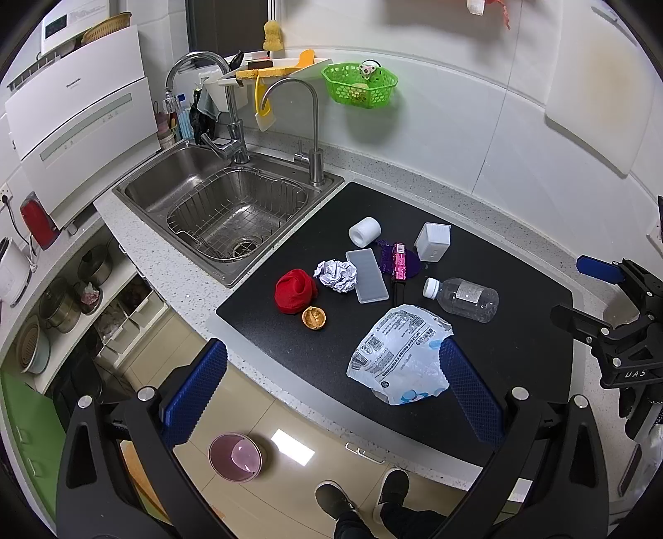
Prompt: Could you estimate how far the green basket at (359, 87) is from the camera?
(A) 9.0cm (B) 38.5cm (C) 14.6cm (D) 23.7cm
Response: (B) 38.5cm

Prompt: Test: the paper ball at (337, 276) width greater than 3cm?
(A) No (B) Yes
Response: (B) Yes

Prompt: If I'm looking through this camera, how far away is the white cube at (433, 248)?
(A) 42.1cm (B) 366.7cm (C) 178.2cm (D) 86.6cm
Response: (A) 42.1cm

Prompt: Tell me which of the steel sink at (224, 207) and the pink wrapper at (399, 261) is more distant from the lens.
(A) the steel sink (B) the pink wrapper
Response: (A) the steel sink

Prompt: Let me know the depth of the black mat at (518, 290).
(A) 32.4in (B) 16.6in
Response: (B) 16.6in

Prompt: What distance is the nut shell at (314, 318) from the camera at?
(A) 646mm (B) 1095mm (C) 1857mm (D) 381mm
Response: (D) 381mm

